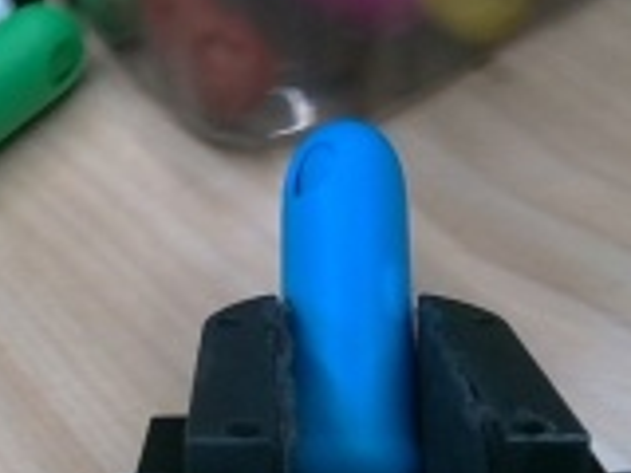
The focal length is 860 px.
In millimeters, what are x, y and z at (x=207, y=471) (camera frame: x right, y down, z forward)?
(-9, 20, 70)

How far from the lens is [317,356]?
94mm

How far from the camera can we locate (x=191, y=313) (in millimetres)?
139

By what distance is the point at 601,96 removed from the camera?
16.6cm

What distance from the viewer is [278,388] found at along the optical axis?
80 mm

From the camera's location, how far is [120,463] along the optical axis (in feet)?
0.410

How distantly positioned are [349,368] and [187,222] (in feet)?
0.211

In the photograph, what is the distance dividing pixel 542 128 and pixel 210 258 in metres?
0.066

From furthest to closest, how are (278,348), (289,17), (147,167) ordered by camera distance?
(147,167)
(289,17)
(278,348)

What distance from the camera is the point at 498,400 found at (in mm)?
76

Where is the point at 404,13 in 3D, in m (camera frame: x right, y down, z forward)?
(0.014, -0.035, 0.139)

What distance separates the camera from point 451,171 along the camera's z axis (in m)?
0.156

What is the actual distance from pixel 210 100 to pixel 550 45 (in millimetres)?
70

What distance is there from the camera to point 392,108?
162mm

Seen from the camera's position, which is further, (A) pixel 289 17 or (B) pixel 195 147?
(B) pixel 195 147

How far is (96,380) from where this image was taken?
0.434ft

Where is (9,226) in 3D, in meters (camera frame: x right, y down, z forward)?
(-0.053, -0.002, 0.148)

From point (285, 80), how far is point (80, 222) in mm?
43

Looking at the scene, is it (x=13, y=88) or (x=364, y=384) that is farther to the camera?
(x=13, y=88)

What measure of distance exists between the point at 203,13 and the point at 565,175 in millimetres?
70

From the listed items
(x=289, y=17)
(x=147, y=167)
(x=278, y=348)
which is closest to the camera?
(x=278, y=348)

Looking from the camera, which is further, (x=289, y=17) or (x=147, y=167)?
(x=147, y=167)

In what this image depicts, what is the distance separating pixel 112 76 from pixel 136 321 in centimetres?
5.4
